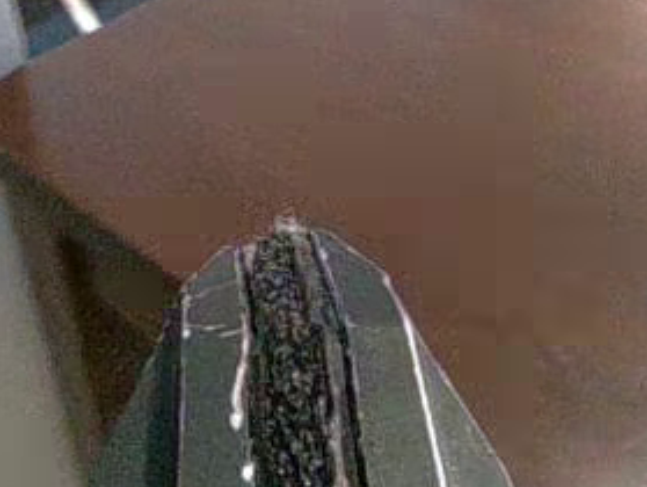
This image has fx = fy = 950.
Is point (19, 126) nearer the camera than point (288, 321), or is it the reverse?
point (288, 321)
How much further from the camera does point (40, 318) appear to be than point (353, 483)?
36.6 cm
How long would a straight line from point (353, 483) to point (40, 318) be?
39.0 cm
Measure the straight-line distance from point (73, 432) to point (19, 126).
21.7 cm
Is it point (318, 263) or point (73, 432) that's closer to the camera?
point (318, 263)
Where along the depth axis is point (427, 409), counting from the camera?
7.9 cm
